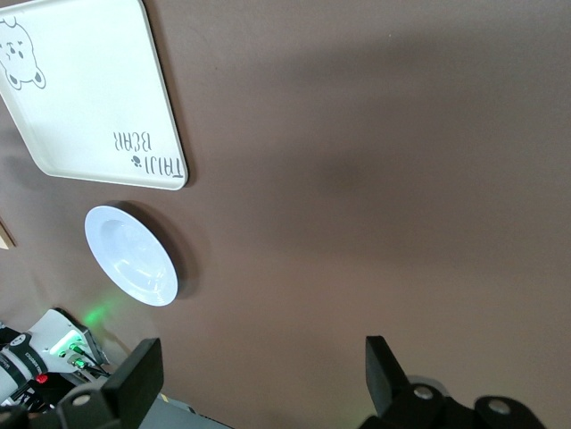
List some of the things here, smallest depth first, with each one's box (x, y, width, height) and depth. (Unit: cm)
- white rectangular tray: [0, 0, 187, 190]; 50.8 cm
- light wooden block: [0, 223, 14, 26]; 94.0 cm

